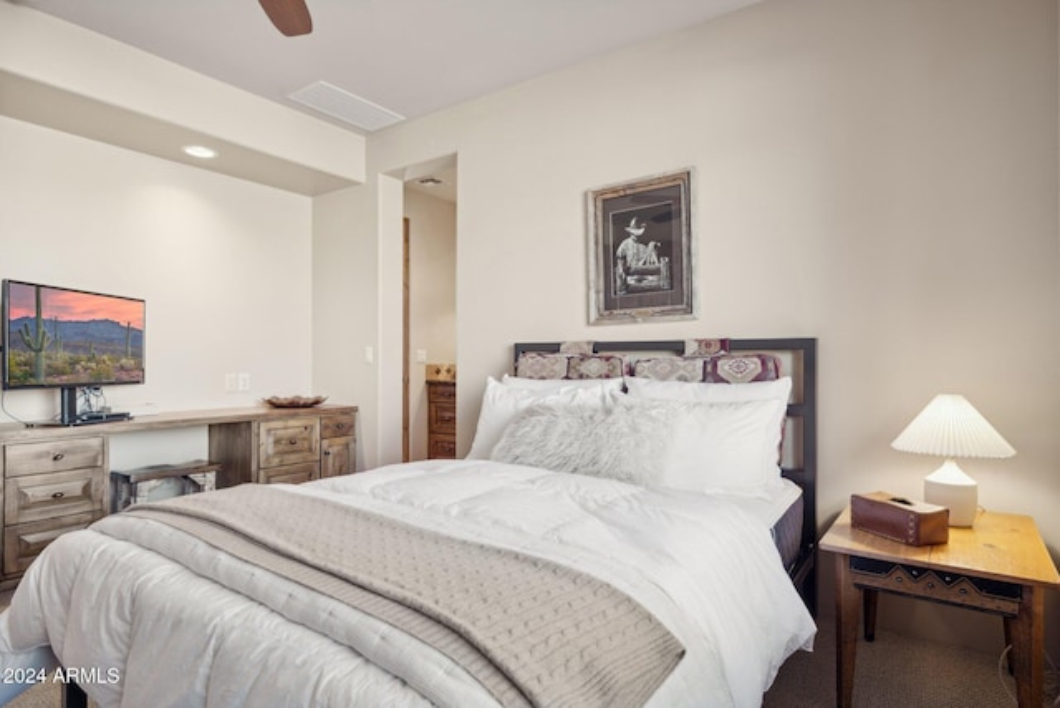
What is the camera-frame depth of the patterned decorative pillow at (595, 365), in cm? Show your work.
Edge pixels: (567, 366), (624, 366)
Actual size across the view ≈ 28.3 cm
Size in the image = 624 - 567 = 57 px
Focal length ≈ 610 px
Distance from the camera = focal length · actual size / size in the image = 610 · 28.3 / 57 = 302.9 cm
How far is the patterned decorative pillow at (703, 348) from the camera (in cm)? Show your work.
Edge pixels: (684, 347), (728, 347)
Actual size across the view ≈ 20.1 cm
Size in the image = 728 - 684 = 44 px
Distance from the camera = focal length · actual size / size in the image = 610 · 20.1 / 44 = 278.7 cm
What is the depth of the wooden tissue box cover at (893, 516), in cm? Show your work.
Edge pixels: (850, 507), (948, 531)
Actual size across the view ≈ 31.5 cm
Size in the image = √((948 - 850)² + (531 - 507)²) = 101 px
Distance from the camera = focal length · actual size / size in the image = 610 · 31.5 / 101 = 190.2 cm
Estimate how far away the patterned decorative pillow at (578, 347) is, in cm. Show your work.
Edge pixels: (559, 348), (593, 347)
Actual size across the view ≈ 18.0 cm
Size in the image = √((593 - 559)² + (348 - 347)²) = 34 px
Distance from the camera = focal length · actual size / size in the image = 610 · 18.0 / 34 = 322.9 cm
